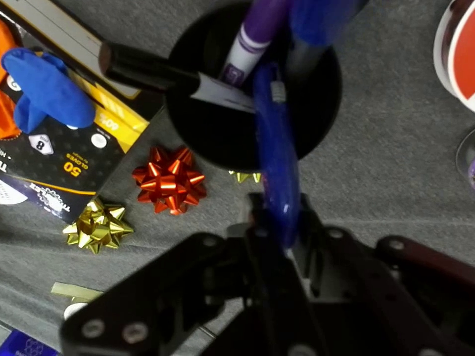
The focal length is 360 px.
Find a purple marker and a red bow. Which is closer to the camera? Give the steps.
Purple marker: pixel (240, 66), depth: about 17.1 cm
Red bow: pixel (169, 182), depth: about 30.5 cm
Depths: 17.1 < 30.5
Closer to the camera: purple marker
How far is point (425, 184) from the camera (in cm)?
29.2
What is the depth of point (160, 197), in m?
0.318
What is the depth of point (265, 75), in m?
0.171
